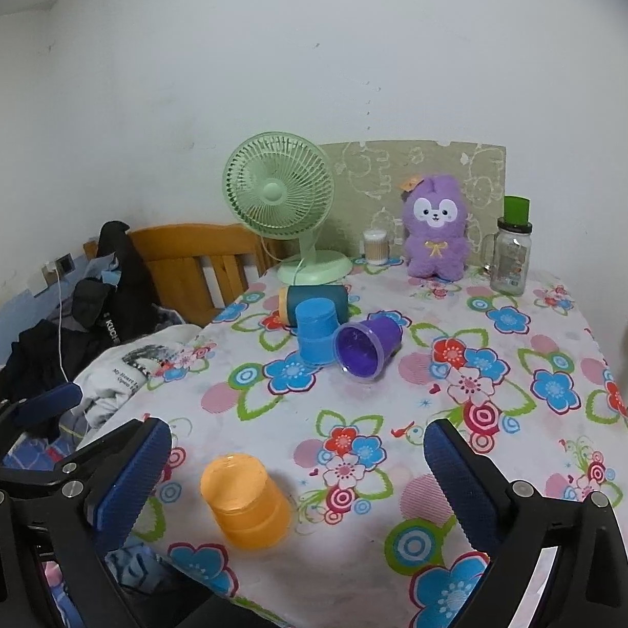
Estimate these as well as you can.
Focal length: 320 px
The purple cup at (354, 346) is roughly 0.076 m across.
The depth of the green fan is 0.517 m.
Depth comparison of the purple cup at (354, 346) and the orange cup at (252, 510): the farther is the purple cup.
